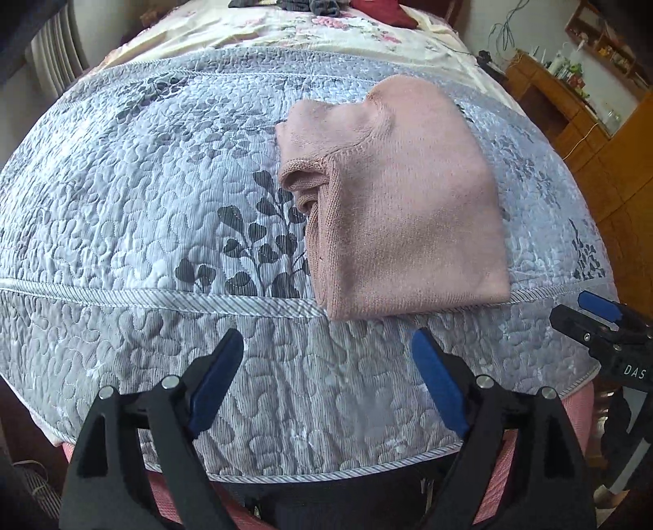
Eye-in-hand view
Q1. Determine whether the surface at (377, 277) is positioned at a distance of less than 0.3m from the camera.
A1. yes

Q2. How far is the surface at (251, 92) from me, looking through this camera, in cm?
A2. about 35.2cm

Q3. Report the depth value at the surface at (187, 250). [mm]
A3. about 202mm

